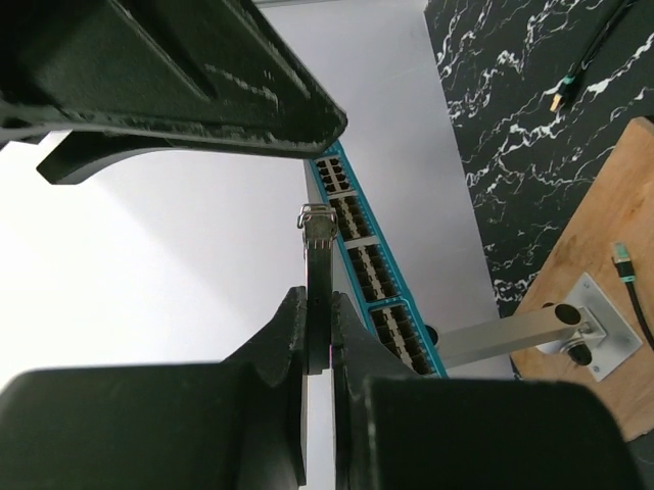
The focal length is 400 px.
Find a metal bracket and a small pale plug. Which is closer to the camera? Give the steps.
Metal bracket: at (590, 323), depth ≈ 47.0 cm
Small pale plug: at (318, 221), depth ≈ 12.8 cm
Comparison: 12.8 < 47.0
Closer to the camera: small pale plug
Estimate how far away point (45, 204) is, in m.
0.697
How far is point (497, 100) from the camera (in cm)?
62.2
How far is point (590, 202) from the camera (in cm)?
45.6
